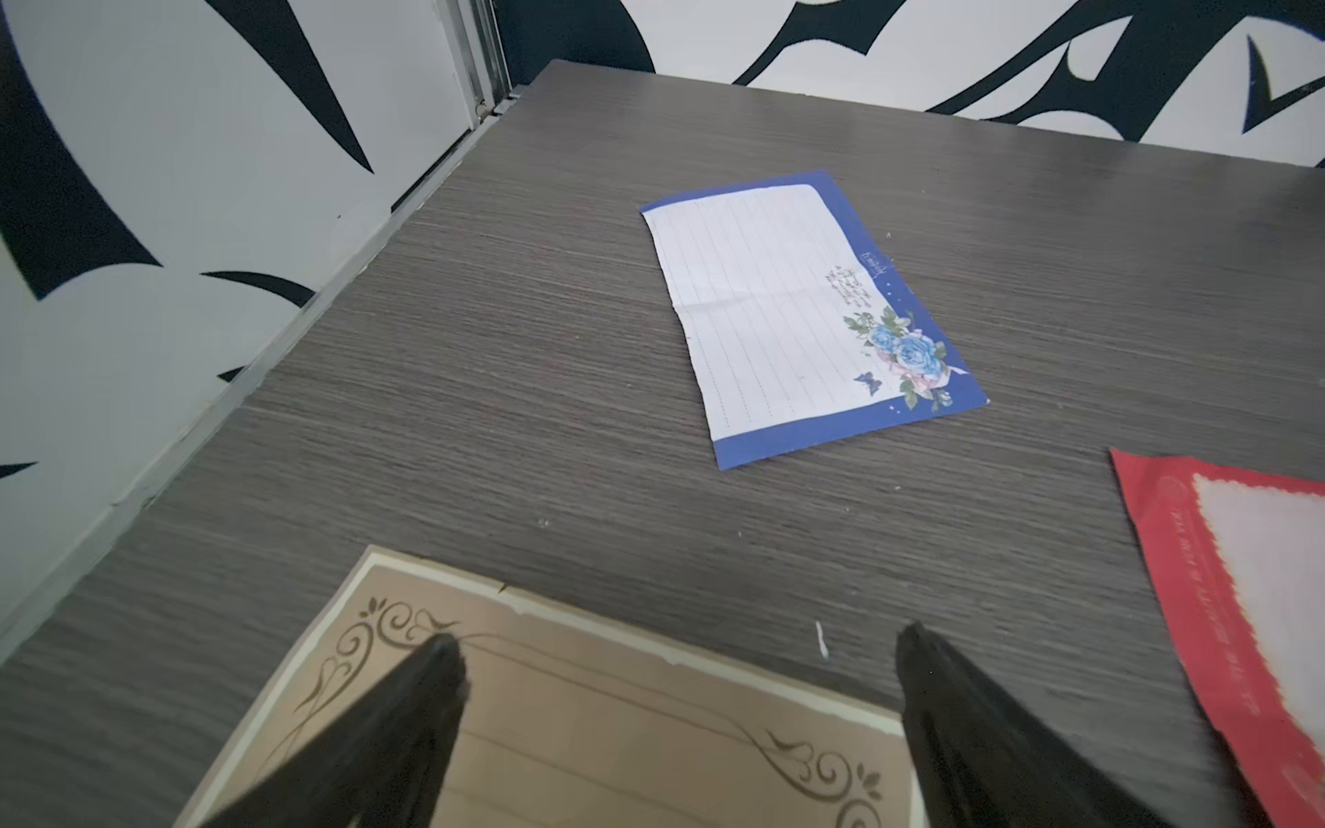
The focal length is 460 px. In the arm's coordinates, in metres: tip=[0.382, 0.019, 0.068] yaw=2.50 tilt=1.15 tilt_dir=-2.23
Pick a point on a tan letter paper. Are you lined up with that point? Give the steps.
Tan letter paper: at (609, 740)
Where the gripper would land if lowered vertically: (669, 695)
Gap right in the image ≈ -0.016 m
Gap up in the image ≈ -0.009 m
Image right, in the arm's axes = (cos(yaw), sin(yaw)) = (cos(2.50), sin(2.50)) = (-0.801, 0.598)
Image up, in the arm's axes = (-sin(yaw), cos(yaw)) = (-0.598, -0.801)
Move = gap right · image right + gap up · image up = -0.016 · (-0.801, 0.598) + (-0.009) · (-0.598, -0.801) = (0.018, -0.002) m
Goal = tip + move = (0.382, 0.019) + (0.018, -0.002) = (0.400, 0.017) m
Length of the move = √(0.018² + (-0.002)²) = 0.018 m
Lined up (within 0.02 m)? 0.018 < 0.02, so yes
